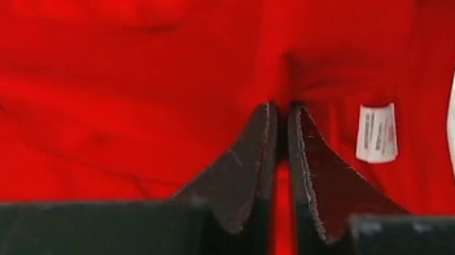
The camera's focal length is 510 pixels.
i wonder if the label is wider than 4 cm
No

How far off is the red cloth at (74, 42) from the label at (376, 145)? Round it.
15 cm

